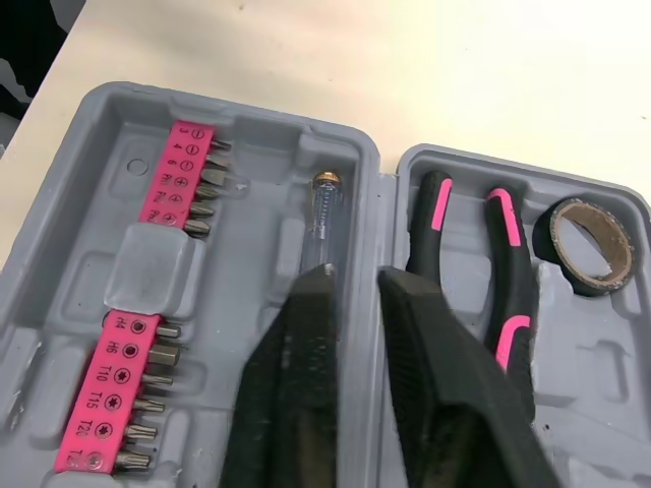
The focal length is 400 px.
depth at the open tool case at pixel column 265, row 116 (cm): 16
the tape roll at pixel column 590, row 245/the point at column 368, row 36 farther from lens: point at column 368, row 36
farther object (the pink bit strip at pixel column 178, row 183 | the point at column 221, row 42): point at column 221, row 42
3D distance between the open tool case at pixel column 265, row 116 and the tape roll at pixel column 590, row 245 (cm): 15
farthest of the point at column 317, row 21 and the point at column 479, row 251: point at column 317, row 21
